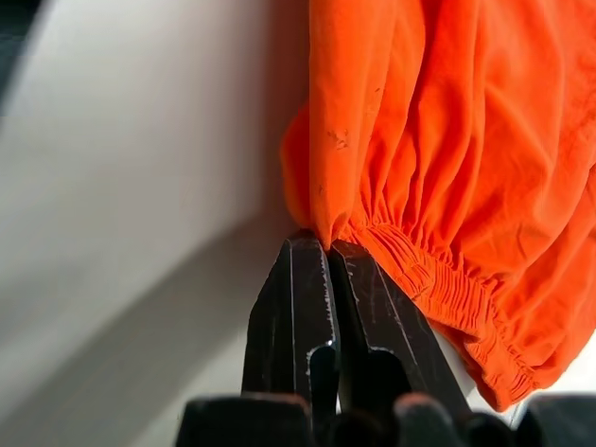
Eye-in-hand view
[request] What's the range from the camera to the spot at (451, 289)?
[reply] Approximately 13 centimeters.
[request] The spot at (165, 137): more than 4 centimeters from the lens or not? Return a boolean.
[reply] True
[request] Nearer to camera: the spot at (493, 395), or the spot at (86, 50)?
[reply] The spot at (86, 50).
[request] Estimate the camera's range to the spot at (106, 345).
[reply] Approximately 10 centimeters.
